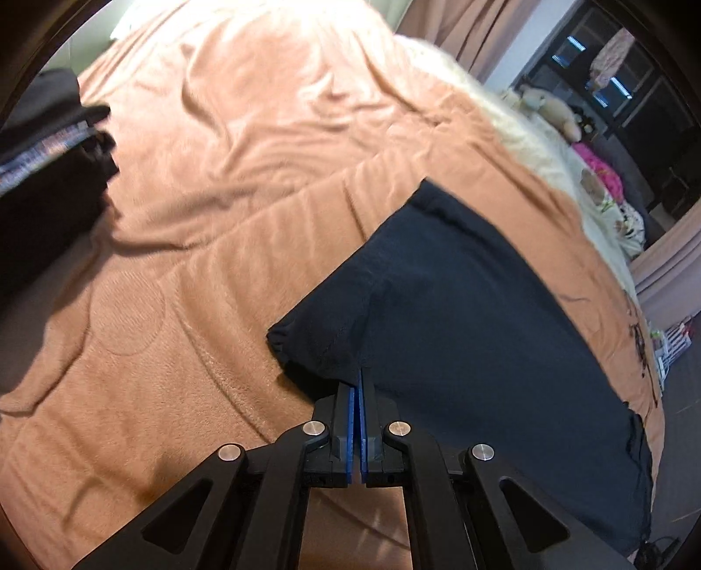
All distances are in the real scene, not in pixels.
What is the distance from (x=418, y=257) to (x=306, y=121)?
0.679ft

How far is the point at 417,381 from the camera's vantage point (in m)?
0.151

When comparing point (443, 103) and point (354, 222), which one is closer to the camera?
point (354, 222)

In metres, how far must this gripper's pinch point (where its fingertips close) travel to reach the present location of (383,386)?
0.023

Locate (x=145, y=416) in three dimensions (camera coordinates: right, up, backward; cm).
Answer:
(-9.5, -5.1, -8.9)

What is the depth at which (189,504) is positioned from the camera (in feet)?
0.150

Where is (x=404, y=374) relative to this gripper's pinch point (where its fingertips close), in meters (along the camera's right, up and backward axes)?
(0.030, -0.005, -0.020)

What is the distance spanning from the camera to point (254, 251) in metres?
0.153

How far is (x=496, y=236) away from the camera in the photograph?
246mm

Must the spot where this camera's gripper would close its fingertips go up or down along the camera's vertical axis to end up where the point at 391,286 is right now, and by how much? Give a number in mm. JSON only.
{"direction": "up", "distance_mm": 47}

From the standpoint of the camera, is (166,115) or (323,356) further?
(166,115)

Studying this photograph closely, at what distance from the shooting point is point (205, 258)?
5.44 inches

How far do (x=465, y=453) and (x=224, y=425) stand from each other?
0.097m

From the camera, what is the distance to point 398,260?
18.6 centimetres

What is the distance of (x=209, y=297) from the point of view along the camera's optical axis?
128mm

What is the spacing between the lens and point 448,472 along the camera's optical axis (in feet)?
0.206

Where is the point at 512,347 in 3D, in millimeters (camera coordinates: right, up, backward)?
(134, -35, -194)

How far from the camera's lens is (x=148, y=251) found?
0.124 m

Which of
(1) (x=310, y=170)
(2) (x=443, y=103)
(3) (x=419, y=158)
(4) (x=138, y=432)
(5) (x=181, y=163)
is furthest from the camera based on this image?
(2) (x=443, y=103)

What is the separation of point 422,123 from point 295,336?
0.384 meters

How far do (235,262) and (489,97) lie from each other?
3.077 feet

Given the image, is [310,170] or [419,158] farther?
[419,158]

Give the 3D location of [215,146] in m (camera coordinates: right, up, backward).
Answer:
(-0.121, 0.140, -0.185)

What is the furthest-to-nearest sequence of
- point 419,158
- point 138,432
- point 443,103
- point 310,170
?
1. point 443,103
2. point 419,158
3. point 310,170
4. point 138,432

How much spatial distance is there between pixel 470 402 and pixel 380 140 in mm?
296

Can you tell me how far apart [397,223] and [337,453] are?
183mm

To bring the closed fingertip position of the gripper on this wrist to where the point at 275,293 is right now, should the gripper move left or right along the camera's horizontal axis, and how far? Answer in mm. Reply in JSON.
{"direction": "left", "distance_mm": 42}
